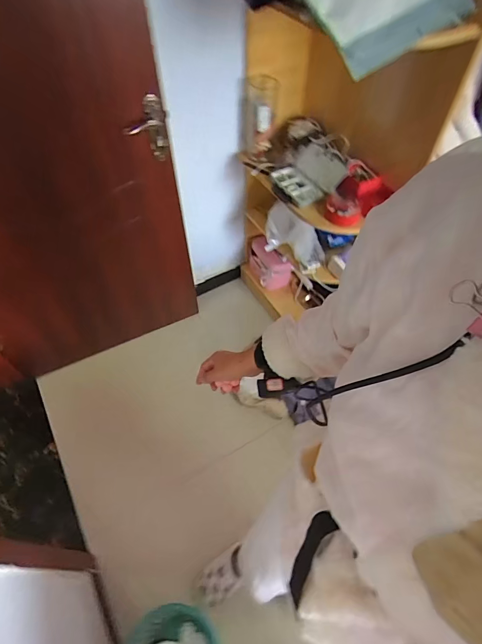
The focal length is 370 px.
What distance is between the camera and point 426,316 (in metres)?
0.242

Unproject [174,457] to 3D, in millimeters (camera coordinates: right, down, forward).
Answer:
(-329, 667, 1808)

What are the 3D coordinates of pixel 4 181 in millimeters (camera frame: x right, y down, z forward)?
(-773, -460, 1201)

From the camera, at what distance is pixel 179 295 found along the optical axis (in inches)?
77.10

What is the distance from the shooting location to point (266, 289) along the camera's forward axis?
188.8cm

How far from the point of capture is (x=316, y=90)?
115.2 cm

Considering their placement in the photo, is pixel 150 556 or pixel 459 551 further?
pixel 150 556

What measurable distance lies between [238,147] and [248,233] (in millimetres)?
463

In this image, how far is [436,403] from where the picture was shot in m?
0.222

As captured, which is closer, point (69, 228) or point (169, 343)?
point (69, 228)

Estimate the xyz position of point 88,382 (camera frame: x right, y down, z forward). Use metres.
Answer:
(-0.754, 0.301, 1.824)

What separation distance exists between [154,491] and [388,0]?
1818 mm

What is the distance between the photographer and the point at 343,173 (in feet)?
4.178

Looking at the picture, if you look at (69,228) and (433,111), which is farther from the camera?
(69,228)

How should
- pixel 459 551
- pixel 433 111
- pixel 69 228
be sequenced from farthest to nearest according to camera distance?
1. pixel 69 228
2. pixel 433 111
3. pixel 459 551

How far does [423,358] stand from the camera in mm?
236

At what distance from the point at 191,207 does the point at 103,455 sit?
3.950 ft

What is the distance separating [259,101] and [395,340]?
1.287 metres

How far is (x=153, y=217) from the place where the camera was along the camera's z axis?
1.561m

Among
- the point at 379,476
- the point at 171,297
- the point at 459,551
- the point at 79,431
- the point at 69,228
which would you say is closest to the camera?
the point at 459,551

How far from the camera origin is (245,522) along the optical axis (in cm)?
168.4

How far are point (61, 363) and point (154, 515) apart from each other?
0.828 m

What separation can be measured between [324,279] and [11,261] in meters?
1.215
